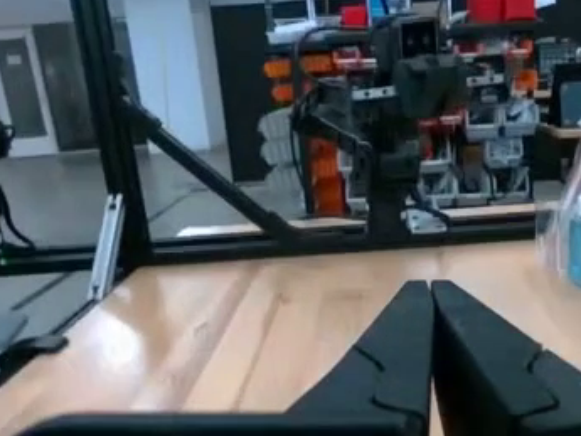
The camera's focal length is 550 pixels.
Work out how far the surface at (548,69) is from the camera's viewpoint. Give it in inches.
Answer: Roughly 85.9 inches.
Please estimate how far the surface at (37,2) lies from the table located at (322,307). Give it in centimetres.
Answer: Roughly 529.5 centimetres.
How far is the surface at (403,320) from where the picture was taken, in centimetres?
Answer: Roughly 8.3 centimetres.
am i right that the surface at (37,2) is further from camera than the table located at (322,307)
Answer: Yep.
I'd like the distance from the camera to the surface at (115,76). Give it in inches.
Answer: Roughly 29.6 inches.
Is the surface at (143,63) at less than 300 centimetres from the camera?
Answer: Nope.
